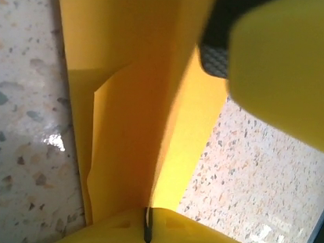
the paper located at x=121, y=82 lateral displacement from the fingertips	0.7cm left.
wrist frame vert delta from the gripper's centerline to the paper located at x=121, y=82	4.5cm up.
